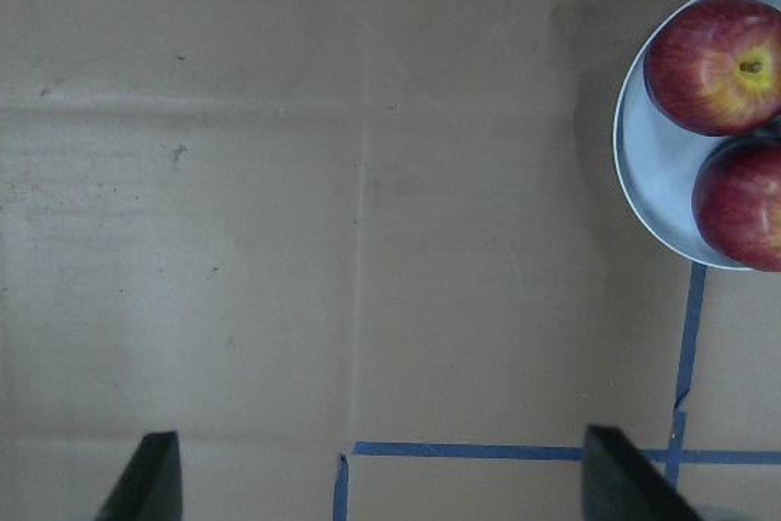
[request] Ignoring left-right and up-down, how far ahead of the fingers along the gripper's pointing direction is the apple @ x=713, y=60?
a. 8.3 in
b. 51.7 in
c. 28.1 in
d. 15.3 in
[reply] a
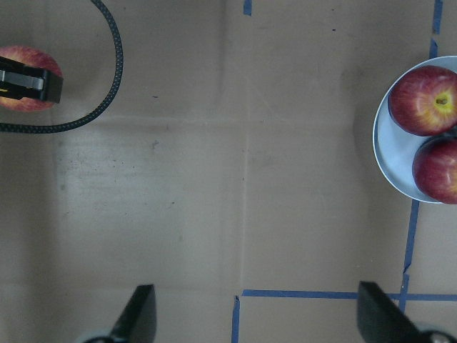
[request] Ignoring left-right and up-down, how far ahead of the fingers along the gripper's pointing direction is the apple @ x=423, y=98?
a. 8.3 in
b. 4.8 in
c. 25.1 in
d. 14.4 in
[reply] a
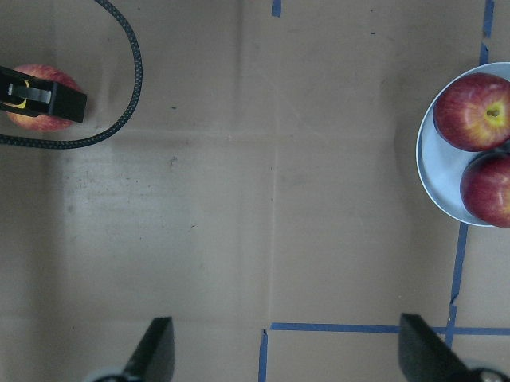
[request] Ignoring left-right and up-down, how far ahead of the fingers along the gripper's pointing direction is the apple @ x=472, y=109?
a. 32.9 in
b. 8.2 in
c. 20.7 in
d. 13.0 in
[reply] b
